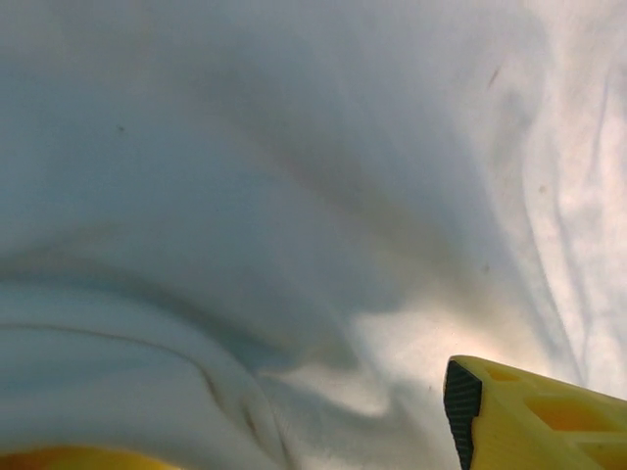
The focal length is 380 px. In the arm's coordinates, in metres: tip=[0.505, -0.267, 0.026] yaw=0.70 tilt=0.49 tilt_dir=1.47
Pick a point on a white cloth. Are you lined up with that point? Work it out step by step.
White cloth: at (275, 206)
Going straight down, the gripper lands at: (301, 351)
Gap right in the image ≈ -0.008 m
Gap up in the image ≈ 0.041 m
Image right, in the arm's axes = (cos(yaw), sin(yaw)) = (cos(0.70), sin(0.70)) = (0.765, 0.644)
Image up, in the arm's axes = (-sin(yaw), cos(yaw)) = (-0.644, 0.765)
Move = gap right · image right + gap up · image up = -0.008 · (0.765, 0.644) + 0.041 · (-0.644, 0.765) = (-0.033, 0.026) m
Target = tip + move = (0.505, -0.267) + (-0.033, 0.026) = (0.472, -0.241) m
Distance to move = √((-0.033)² + 0.026²) = 0.042 m
Lined up (within 0.02 m)? 0.042 ≥ 0.02, so no
